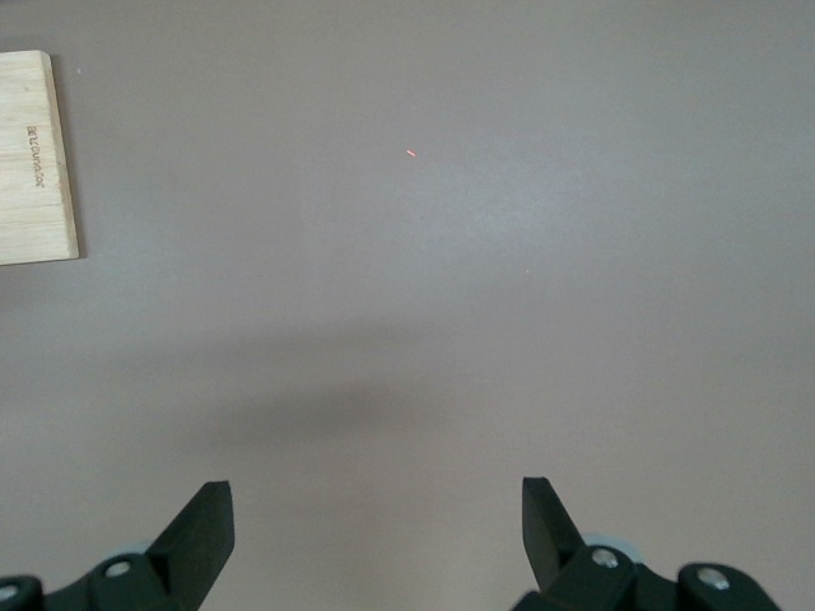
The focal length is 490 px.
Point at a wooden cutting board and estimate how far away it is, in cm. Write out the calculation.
Pixel: (38, 232)
Edges: (38, 51), (38, 260)
Size in pixels = 260 - 51 = 209 px
Real size ≈ 24.0 cm
Distance = focal length × real size / size in pixels = 490 × 24.0 / 209 = 56.3 cm
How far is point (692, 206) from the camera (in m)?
0.571
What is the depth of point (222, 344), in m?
0.602
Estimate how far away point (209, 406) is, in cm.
61.1
